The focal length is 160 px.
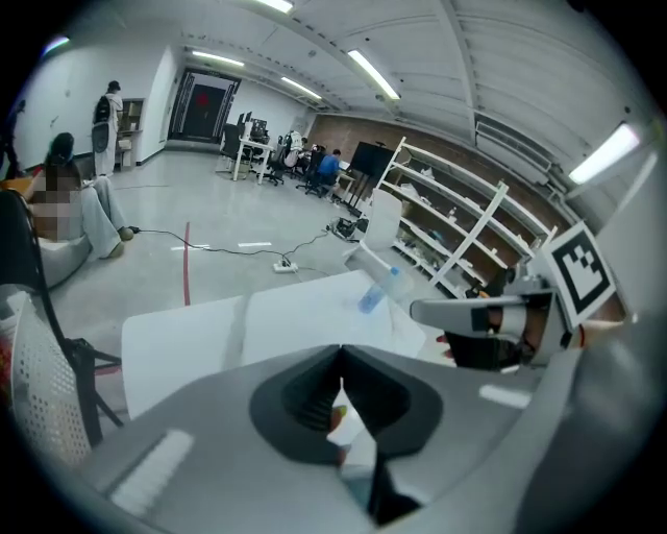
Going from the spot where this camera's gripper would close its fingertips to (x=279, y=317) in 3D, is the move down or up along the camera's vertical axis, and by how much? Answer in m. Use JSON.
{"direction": "down", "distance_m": 0.103}

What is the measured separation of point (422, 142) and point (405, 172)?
90.5 centimetres

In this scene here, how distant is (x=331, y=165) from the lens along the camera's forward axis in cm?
331.4

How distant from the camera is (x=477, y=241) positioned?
6.229 ft

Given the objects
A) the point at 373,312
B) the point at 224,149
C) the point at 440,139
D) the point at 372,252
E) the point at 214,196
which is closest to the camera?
the point at 373,312

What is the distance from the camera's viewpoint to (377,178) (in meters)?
3.246

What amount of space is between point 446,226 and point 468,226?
1.368 ft

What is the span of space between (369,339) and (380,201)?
2.555 ft

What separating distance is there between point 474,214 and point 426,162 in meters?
1.455

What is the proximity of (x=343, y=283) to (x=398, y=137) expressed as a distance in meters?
4.187

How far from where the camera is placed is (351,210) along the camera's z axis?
12.211 ft

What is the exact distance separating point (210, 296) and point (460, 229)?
3.002 meters

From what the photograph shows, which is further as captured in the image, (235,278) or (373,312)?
(235,278)

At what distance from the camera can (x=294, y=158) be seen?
279.0 cm

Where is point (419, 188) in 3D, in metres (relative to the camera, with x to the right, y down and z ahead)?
(1.699, -1.648, 2.897)

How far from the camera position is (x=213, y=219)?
4.282 ft

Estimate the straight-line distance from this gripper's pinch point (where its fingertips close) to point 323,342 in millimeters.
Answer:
387

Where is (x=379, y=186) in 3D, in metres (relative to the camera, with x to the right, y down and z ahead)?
(0.869, -1.694, 3.046)

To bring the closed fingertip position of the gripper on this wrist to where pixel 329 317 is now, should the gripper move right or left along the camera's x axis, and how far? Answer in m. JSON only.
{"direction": "left", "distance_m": 0.039}

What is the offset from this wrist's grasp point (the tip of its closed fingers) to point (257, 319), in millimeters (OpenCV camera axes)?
(-240, 100, 302)

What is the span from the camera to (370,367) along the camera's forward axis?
76mm

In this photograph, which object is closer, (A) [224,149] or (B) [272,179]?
(A) [224,149]

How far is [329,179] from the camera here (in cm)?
347.2

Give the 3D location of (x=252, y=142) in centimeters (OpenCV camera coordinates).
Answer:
(-144.5, -209.6, 204.4)

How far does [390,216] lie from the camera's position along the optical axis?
1.056 metres

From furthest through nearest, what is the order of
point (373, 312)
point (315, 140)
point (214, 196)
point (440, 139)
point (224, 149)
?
point (315, 140) > point (440, 139) > point (224, 149) > point (214, 196) > point (373, 312)
